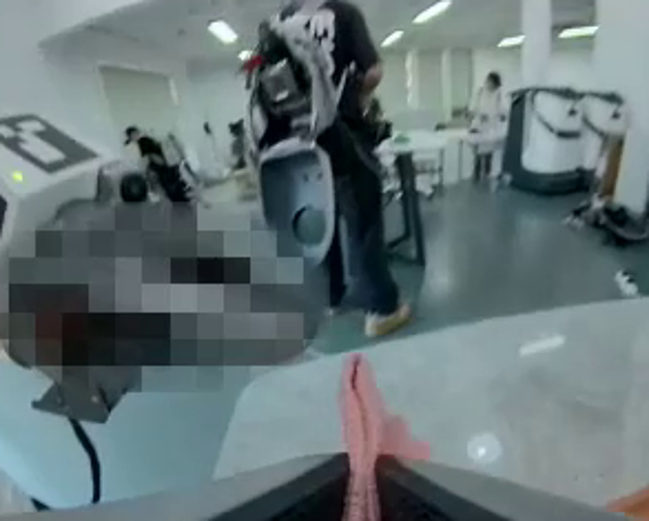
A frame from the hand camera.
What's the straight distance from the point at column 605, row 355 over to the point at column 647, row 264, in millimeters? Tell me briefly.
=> ~2210 mm
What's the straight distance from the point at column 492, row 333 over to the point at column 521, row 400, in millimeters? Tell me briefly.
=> ~106 mm
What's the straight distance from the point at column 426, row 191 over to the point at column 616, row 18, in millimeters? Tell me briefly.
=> ~2896 mm
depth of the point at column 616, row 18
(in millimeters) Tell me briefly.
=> The point at column 616, row 18 sits about 2360 mm away.
